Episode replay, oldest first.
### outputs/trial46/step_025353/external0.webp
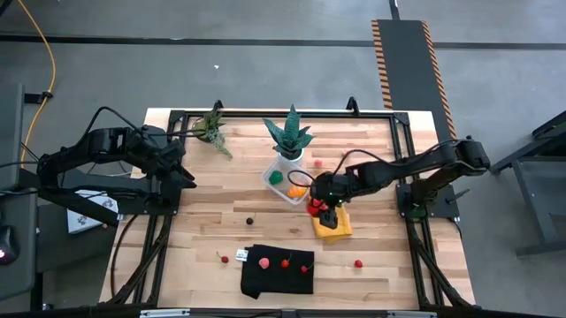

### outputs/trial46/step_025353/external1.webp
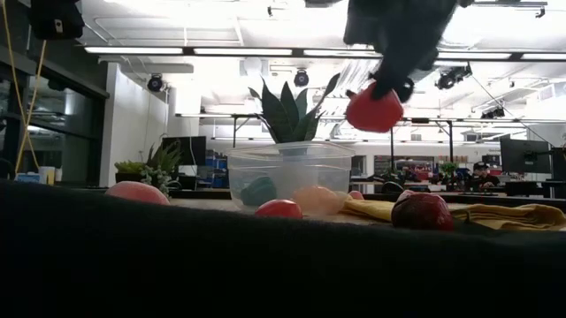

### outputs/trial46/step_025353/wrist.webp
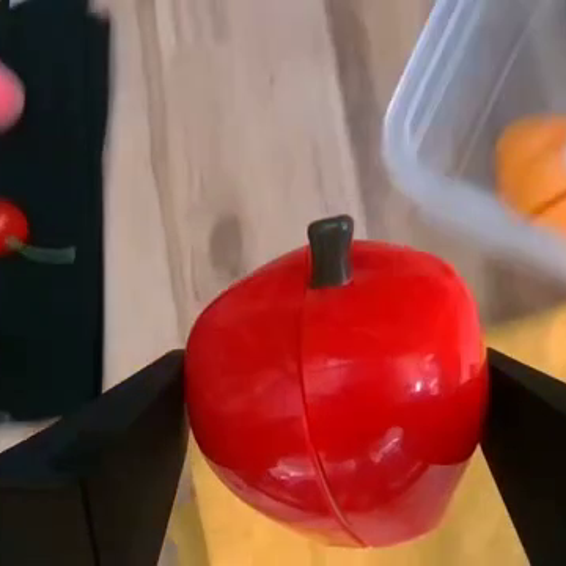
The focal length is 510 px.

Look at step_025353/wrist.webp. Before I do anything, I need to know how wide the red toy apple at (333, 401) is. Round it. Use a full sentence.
A grasp on the red toy apple at (333, 401) requires a jaw opening of about 5 cm.
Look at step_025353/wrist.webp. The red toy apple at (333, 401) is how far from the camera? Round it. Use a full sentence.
The red toy apple at (333, 401) has a depth from the camera of 8 cm.
